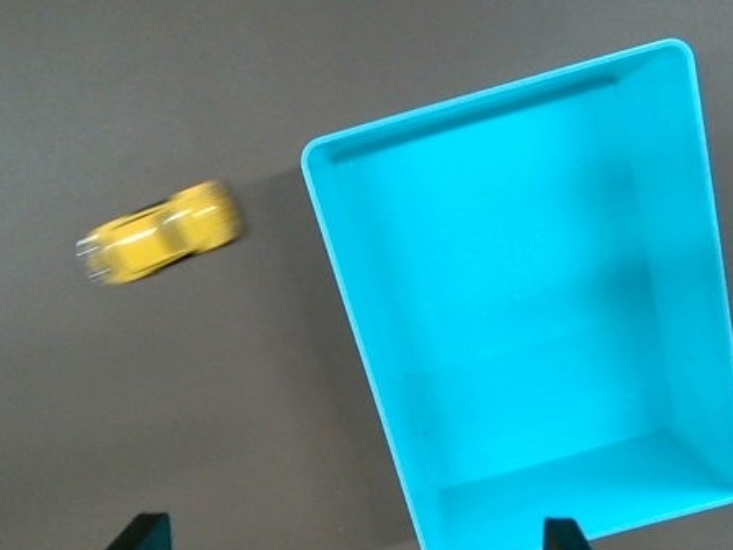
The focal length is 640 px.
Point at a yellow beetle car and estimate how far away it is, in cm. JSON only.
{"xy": [195, 221], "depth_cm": 46.0}
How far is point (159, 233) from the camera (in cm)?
46.2
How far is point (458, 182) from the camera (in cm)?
46.7
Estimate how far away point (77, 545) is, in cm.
52.7
